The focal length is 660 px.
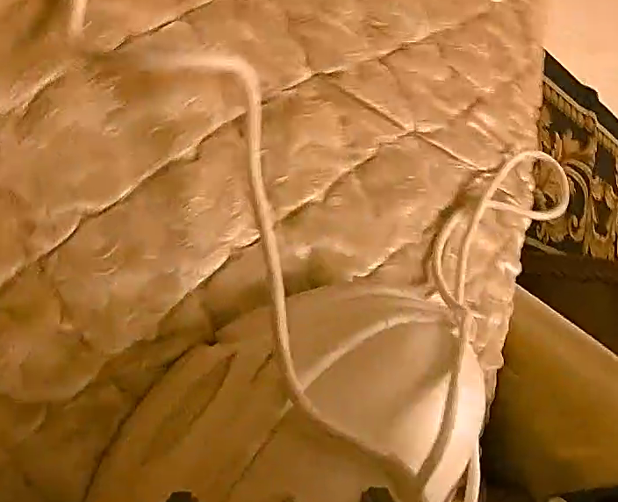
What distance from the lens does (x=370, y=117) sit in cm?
28.3

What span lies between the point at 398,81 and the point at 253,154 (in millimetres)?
93

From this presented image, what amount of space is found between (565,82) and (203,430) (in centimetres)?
129.4

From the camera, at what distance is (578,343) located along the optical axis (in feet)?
1.373

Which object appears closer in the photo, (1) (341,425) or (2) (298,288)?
(1) (341,425)

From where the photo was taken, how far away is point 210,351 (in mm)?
221

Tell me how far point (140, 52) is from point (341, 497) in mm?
156

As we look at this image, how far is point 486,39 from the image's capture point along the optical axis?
346 mm

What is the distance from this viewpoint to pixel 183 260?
22.3 centimetres

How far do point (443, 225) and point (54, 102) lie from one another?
0.199 meters

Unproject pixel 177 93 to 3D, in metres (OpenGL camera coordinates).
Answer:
(-0.044, 0.055, -0.218)

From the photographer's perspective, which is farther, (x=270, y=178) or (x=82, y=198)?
(x=270, y=178)

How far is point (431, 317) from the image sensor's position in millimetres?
245

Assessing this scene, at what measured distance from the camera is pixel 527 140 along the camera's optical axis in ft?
1.263

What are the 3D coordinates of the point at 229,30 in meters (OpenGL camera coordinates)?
(-0.028, 0.083, -0.231)

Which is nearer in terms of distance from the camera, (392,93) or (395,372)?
(395,372)

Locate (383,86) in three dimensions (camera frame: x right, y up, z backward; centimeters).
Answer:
(3.3, 7.5, -28.7)

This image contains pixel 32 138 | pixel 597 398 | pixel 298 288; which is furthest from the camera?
pixel 597 398

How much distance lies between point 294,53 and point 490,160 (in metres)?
0.144

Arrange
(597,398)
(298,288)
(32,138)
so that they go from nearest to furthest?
1. (32,138)
2. (298,288)
3. (597,398)

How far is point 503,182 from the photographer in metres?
0.357

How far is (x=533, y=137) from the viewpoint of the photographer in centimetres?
38.9

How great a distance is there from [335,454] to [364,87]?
16.1 cm
